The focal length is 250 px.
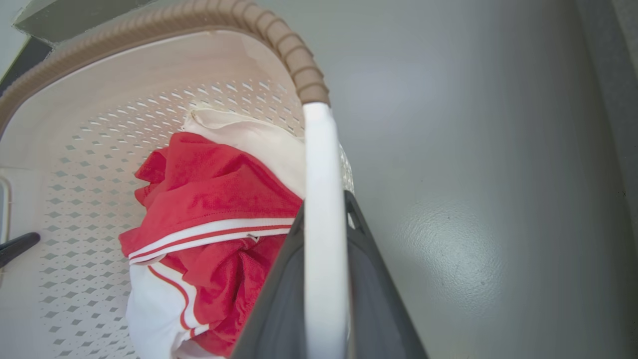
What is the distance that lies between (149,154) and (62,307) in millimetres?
157

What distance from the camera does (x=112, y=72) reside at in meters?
0.165

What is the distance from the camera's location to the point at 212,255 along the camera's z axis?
17.7 cm

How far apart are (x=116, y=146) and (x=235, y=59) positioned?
174mm

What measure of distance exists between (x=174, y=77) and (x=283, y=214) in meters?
0.131

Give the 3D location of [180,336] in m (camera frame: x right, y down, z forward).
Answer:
(-0.106, 0.122, 0.183)

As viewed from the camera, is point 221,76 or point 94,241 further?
point 94,241

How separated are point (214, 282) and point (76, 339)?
143 millimetres

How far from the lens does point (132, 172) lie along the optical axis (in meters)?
0.260

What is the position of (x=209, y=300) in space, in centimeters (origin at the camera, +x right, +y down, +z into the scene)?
(-8.1, 9.1, 18.0)

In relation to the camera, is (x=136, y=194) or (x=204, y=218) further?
(x=136, y=194)

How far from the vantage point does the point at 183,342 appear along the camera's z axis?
0.189m

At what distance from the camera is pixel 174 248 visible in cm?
18.1

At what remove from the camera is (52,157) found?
8.02 inches

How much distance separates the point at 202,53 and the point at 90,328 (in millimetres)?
254

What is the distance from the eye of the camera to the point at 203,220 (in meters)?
0.179

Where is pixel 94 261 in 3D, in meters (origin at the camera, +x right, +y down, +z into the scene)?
(-0.223, 0.083, 0.234)

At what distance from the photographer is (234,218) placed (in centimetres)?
18.0

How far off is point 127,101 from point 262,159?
12.1cm

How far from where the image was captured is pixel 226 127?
8.32 inches
